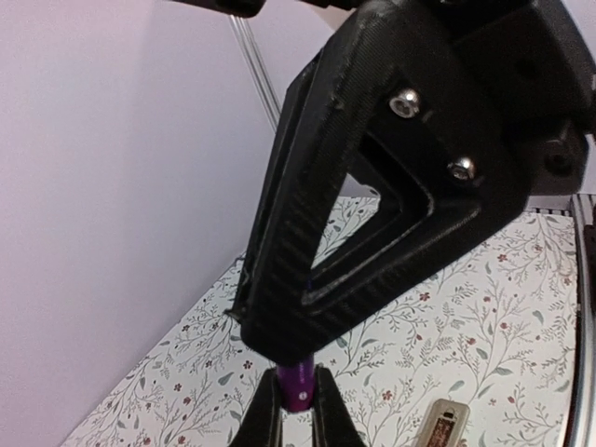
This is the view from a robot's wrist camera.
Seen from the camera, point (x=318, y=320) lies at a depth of 2.7 inches.
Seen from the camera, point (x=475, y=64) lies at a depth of 2.4 inches.
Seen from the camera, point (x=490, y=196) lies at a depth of 2.7 inches.
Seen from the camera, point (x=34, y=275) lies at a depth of 16.5 inches.
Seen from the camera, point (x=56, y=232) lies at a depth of 17.8 inches.
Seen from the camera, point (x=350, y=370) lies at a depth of 16.7 inches.
